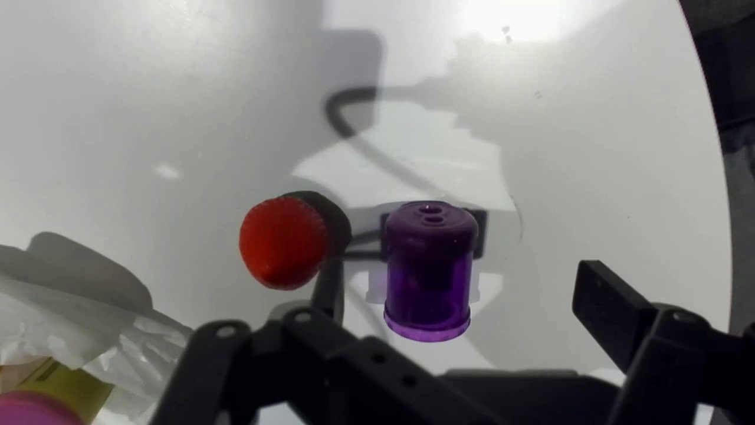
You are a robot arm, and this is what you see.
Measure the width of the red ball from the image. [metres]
Maybe 0.041 meters.
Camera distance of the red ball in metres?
The depth is 0.201 meters.
